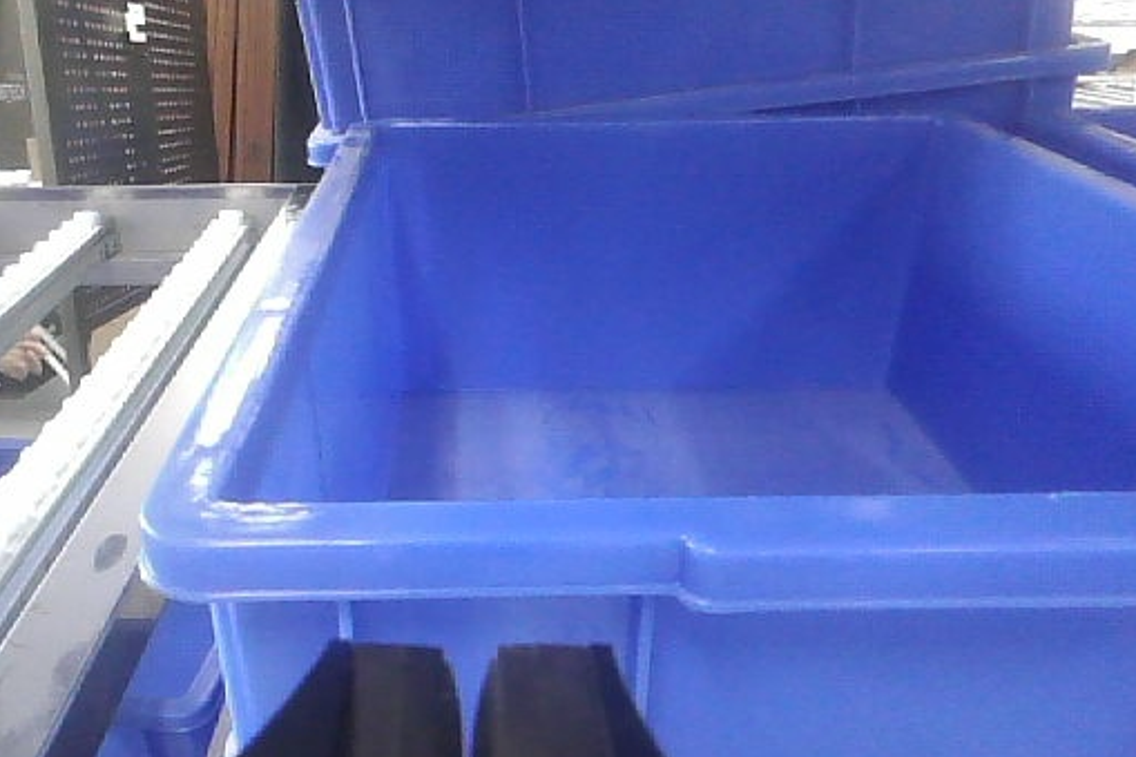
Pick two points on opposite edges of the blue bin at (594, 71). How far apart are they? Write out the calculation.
Physical size ≈ 44.8 cm
Endpoints: (313, 71), (1085, 71)
Size in the image = 1085 − 313 = 772 px
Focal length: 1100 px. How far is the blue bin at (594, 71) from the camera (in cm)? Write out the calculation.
Depth = focal length × physical size ÷ size in the image = 1100 × 44.8 ÷ 772 = 63.8 cm
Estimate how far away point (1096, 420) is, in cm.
47.1
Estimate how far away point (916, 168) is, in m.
0.632
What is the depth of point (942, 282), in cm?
61.6
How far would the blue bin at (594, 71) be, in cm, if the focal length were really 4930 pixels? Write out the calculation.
Depth = focal length × physical size ÷ size in the image = 4930 × 44.8 ÷ 772 = 286.1 cm
